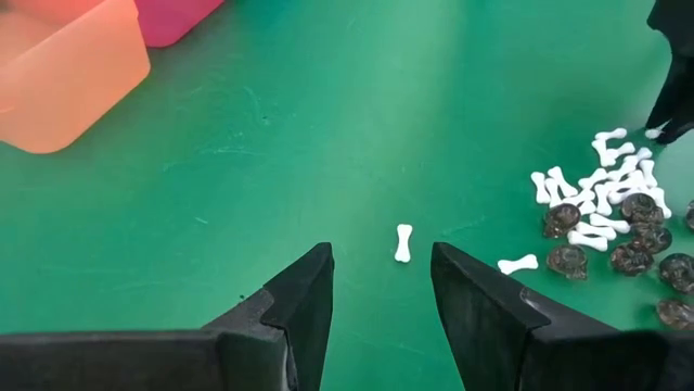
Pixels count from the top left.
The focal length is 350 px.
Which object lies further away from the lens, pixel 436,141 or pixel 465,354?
pixel 436,141
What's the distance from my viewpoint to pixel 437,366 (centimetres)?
19.3 cm
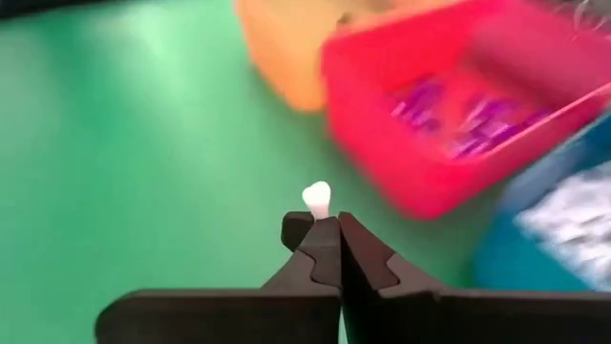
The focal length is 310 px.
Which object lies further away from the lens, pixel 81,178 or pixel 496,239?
pixel 81,178
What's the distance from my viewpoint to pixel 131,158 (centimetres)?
22.9 cm
